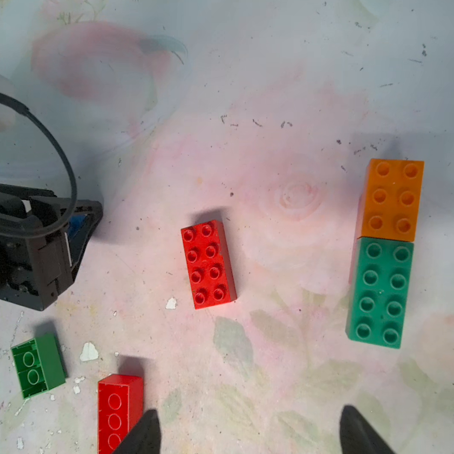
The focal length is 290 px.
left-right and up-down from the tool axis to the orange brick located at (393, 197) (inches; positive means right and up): [3.8, 1.4]
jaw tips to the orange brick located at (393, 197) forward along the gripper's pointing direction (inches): 4.7
